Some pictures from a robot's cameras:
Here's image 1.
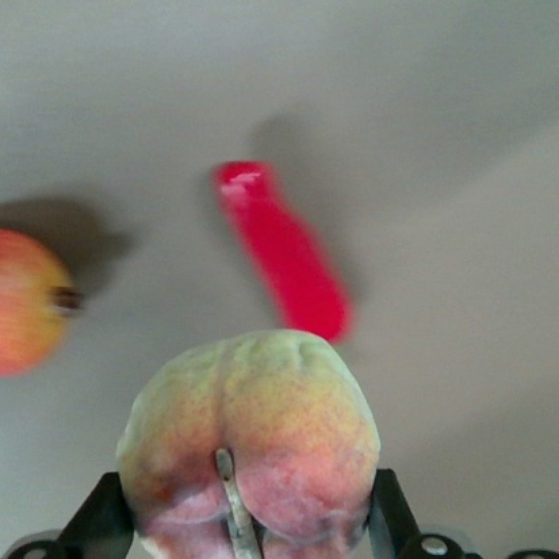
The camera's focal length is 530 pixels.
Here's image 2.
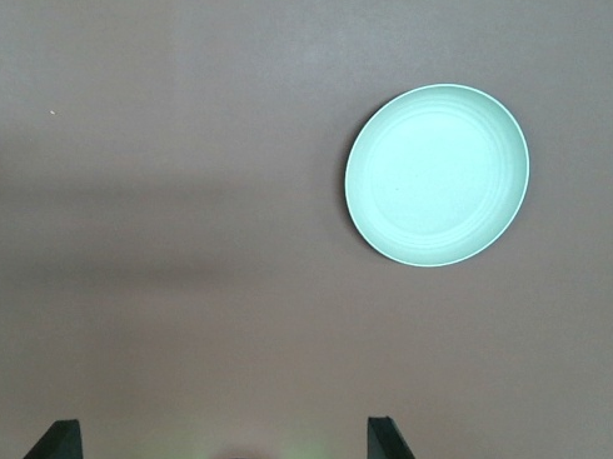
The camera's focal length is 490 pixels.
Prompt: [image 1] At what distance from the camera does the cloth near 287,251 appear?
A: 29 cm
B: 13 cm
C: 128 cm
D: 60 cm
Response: A

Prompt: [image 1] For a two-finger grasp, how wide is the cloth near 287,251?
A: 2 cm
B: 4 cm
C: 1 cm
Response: B

